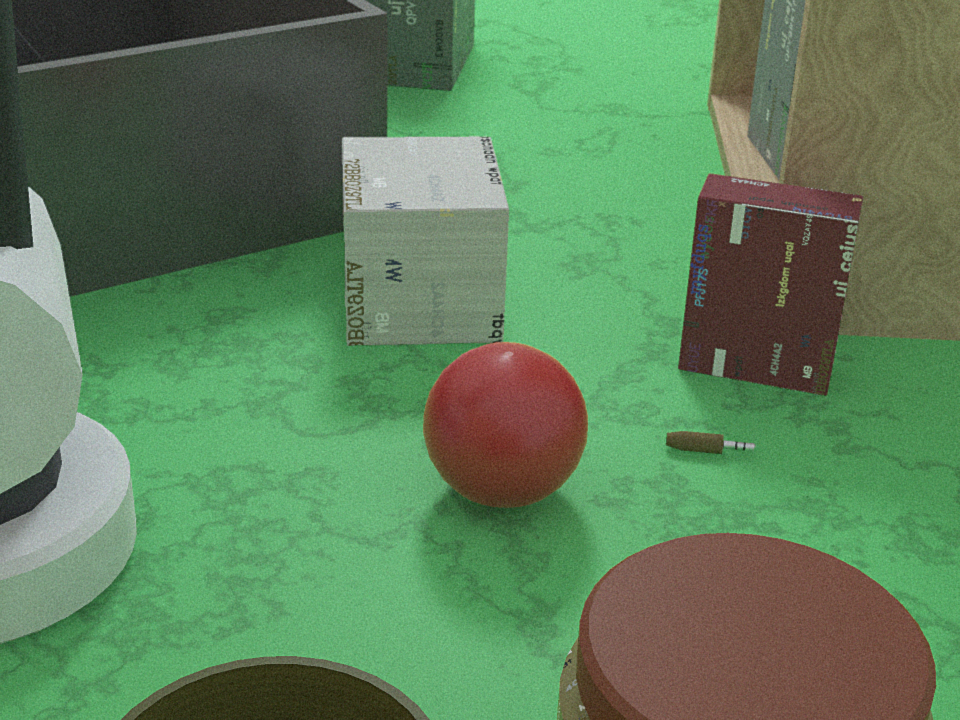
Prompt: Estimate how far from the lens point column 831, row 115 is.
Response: The camera is 0.672 meters from point column 831, row 115.

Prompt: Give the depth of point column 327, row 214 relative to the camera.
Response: 0.803 meters from the camera.

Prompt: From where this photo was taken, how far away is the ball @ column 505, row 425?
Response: Estimated at 0.559 meters.

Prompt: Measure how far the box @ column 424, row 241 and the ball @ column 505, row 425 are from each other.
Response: It's about 0.151 meters.

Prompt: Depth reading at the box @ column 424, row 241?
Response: The camera is 0.681 meters from the box @ column 424, row 241.

